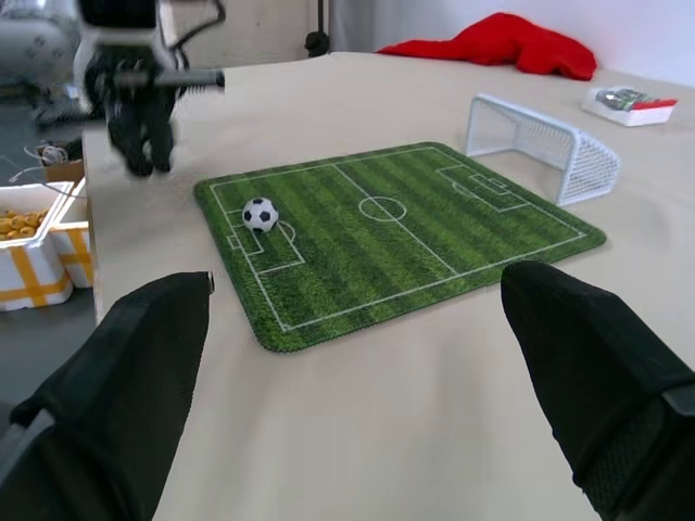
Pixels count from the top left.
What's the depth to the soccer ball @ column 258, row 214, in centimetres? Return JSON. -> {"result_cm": 27.5}
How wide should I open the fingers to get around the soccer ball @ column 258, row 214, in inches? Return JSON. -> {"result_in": 0.9}
